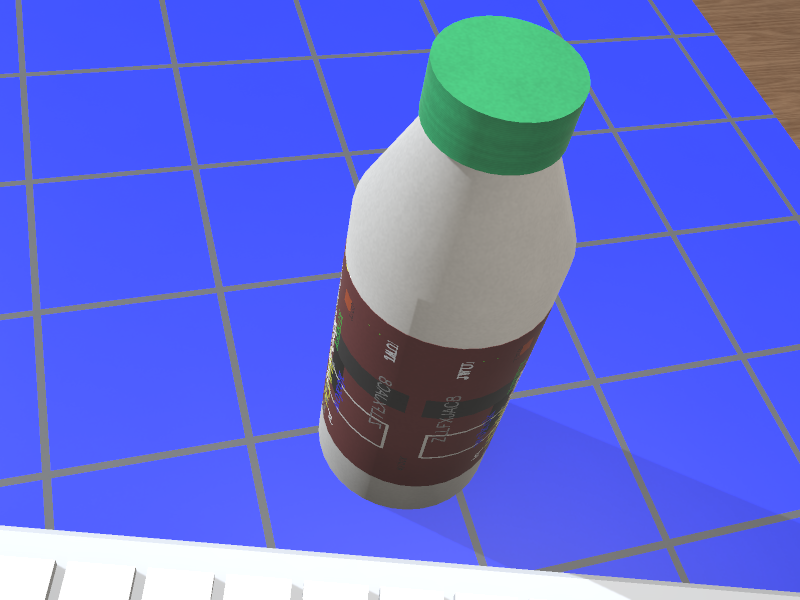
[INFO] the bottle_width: 47 mm
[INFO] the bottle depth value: 182 mm
